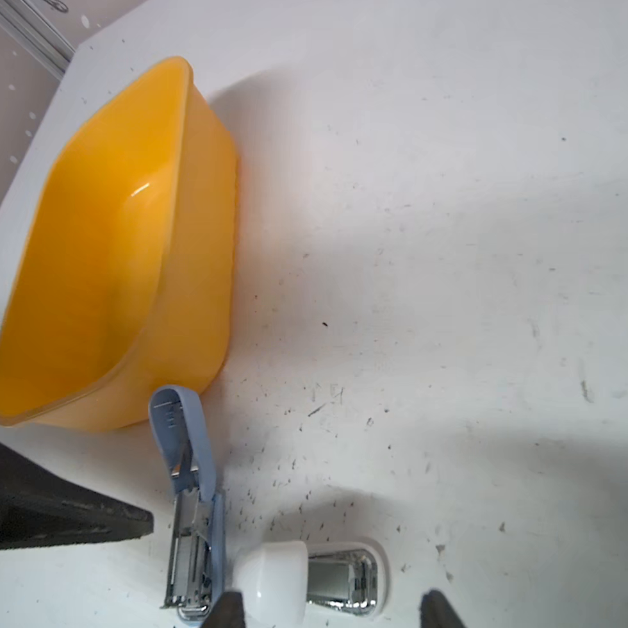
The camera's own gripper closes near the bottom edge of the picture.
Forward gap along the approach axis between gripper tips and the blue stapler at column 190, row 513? Around 10.5 cm
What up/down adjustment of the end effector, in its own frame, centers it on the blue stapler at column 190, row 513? Down 7.6 cm
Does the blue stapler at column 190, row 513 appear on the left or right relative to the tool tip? Left
